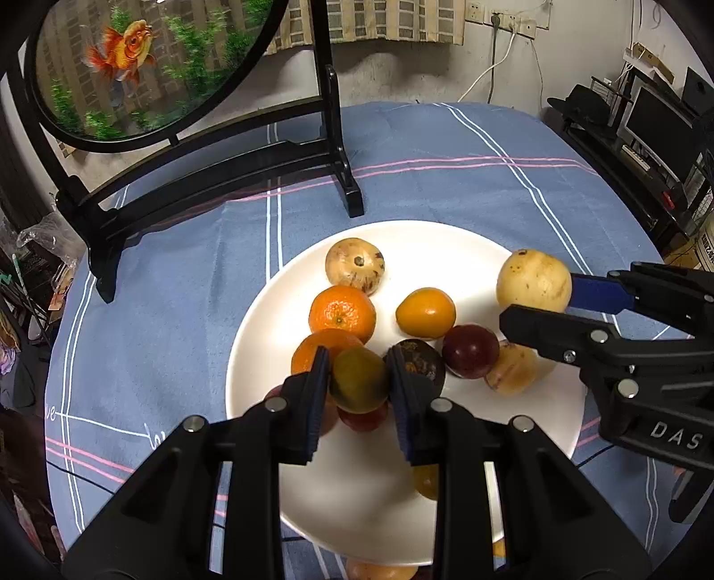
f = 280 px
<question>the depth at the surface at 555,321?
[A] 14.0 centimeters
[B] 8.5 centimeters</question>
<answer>[B] 8.5 centimeters</answer>
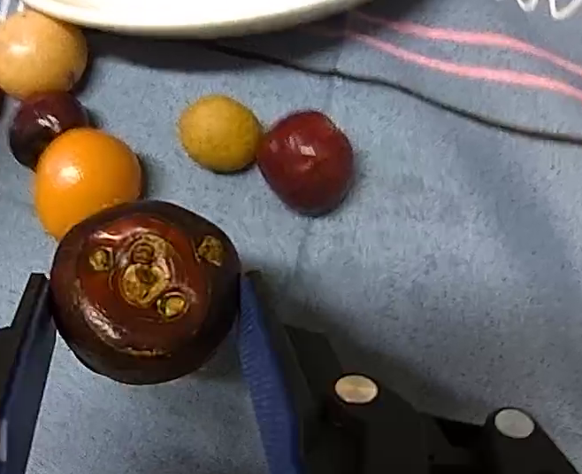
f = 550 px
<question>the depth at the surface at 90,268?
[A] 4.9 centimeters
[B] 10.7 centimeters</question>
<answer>[B] 10.7 centimeters</answer>
